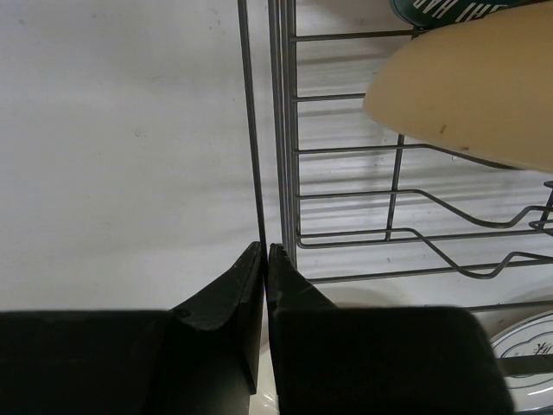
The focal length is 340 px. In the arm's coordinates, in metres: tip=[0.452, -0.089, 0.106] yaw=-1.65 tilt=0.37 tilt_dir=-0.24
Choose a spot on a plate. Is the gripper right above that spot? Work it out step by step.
Plate: at (529, 337)
Where the gripper would land: (261, 168)
Gap right in the image ≈ 0.253 m
Gap up in the image ≈ -0.180 m
Image right, in the arm's axes = (cos(yaw), sin(yaw)) = (cos(-1.65), sin(-1.65)) = (-0.079, -0.997)
Image up, in the arm's axes = (-sin(yaw), cos(yaw)) = (0.997, -0.079)
Move = gap right × image right + gap up × image up = 0.253 × (-0.079, -0.997) + (-0.180) × (0.997, -0.079) = (-0.199, -0.238) m
Goal = tip + move = (0.452, -0.089) + (-0.199, -0.238) = (0.253, -0.327) m
Distance to move = √((-0.199)² + (-0.238)²) = 0.310 m
Lined up (within 0.02 m)? 0.310 ≥ 0.02, so no
